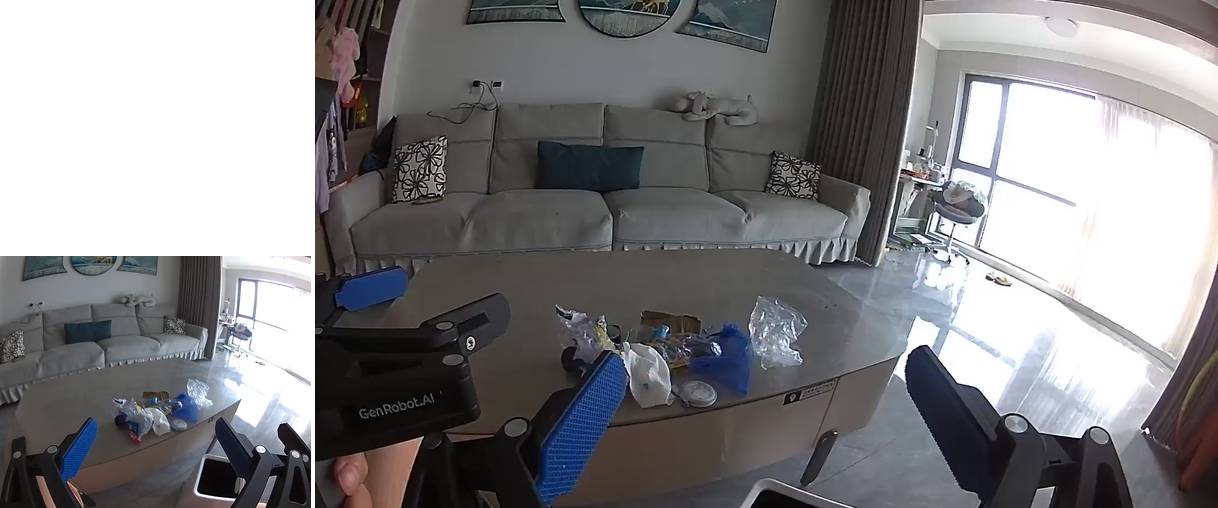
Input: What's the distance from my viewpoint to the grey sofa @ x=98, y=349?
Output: 4.8 ft
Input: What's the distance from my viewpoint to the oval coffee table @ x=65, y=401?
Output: 1.9 ft
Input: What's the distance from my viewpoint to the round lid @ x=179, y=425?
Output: 1.7 ft
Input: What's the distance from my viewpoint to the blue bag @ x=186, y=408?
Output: 1.9 ft
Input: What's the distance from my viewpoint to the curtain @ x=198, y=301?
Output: 7.5 ft
